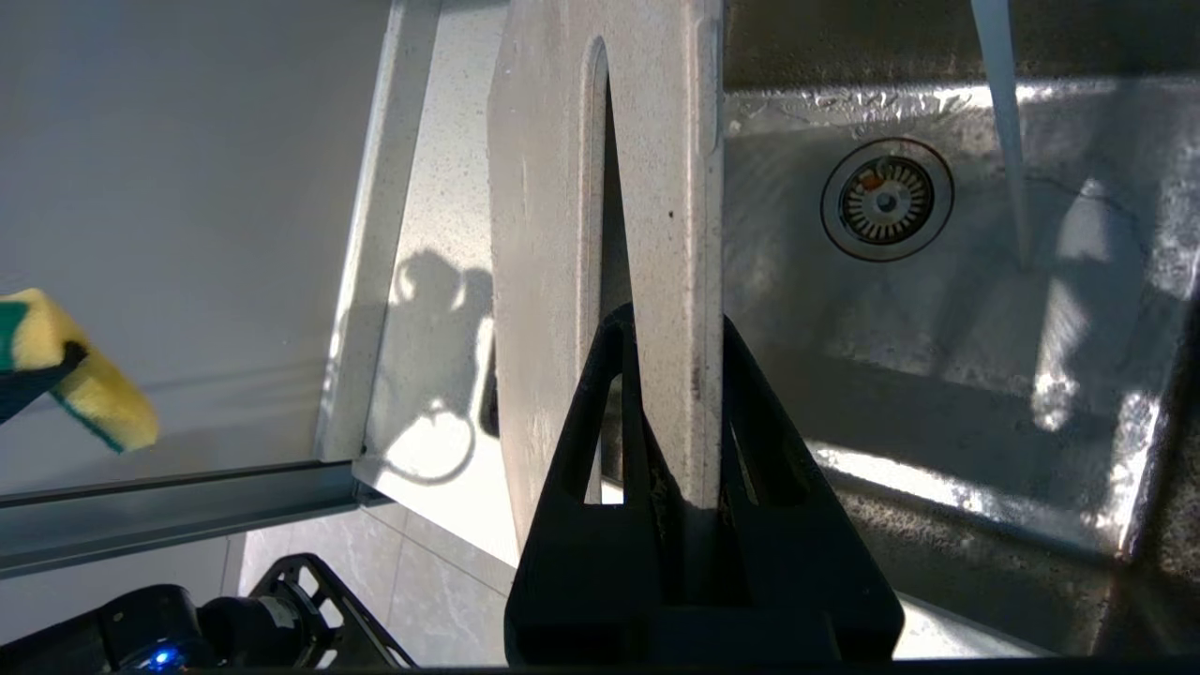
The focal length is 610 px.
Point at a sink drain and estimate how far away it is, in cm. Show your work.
Location: (889, 188)
Edges: (865, 145), (908, 254)
Size in the image = √((908 − 865)² + (254 − 145)²) = 117 px
Real size ≈ 11.4 cm
Depth = focal length × real size / size in the image = 610 × 11.4 / 117 = 59.4 cm
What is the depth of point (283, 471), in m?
0.618
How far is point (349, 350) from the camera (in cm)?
61.4
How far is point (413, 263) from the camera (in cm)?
61.6
